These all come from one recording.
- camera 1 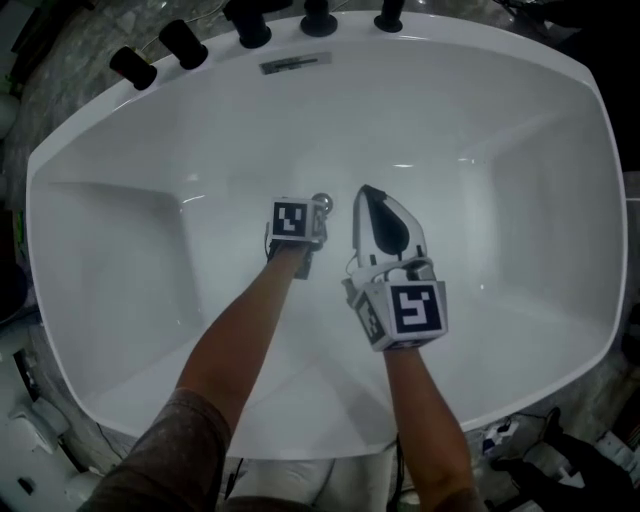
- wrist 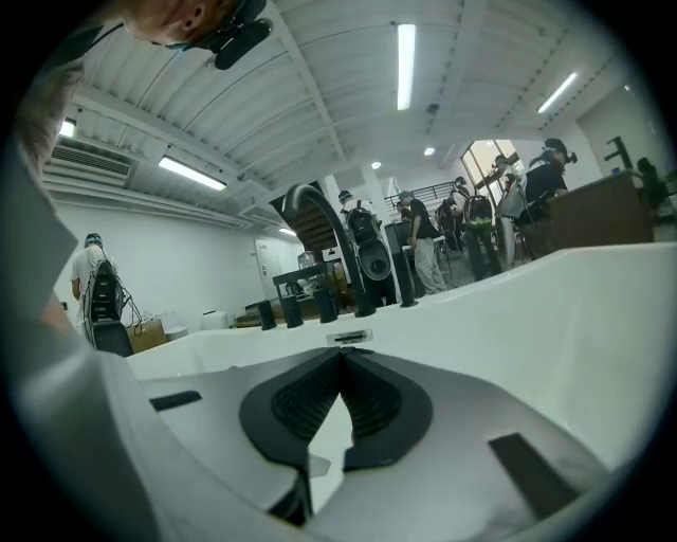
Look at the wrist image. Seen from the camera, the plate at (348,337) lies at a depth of 1 foot.
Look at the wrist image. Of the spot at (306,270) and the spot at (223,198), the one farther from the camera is the spot at (223,198).
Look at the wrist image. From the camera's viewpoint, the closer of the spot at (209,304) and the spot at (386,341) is the spot at (386,341).
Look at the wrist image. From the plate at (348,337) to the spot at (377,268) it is 5 feet.
